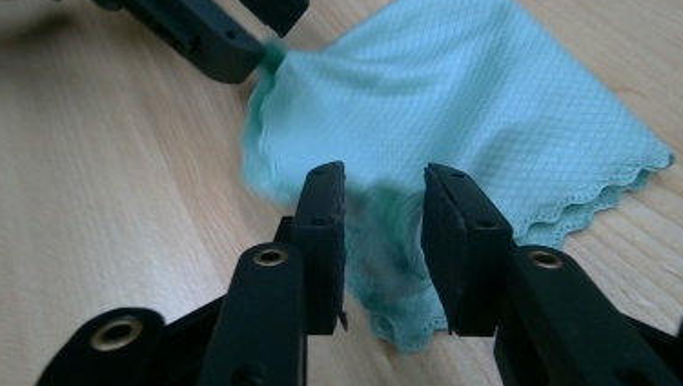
Q: Next: the point at <556, 204> or the point at <430, 206>, which is closer to the camera?
A: That would be the point at <430, 206>.
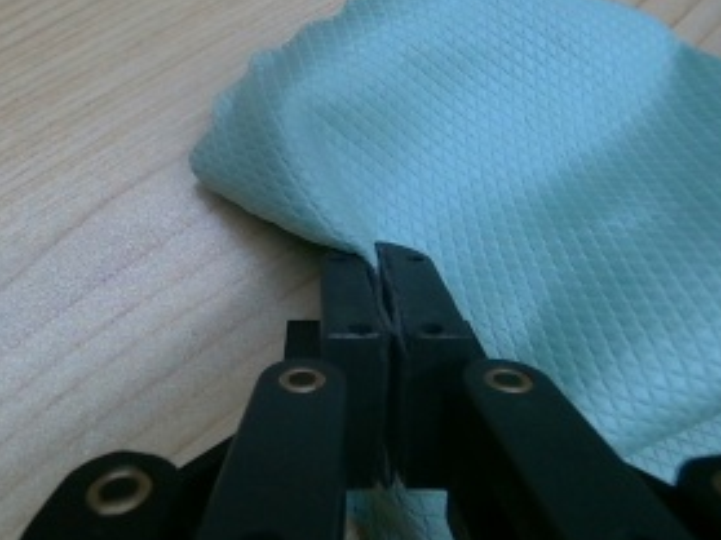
Q: Next: the point at <329, 246> or the point at <396, 363>, which is closer to the camera?
A: That would be the point at <396, 363>.
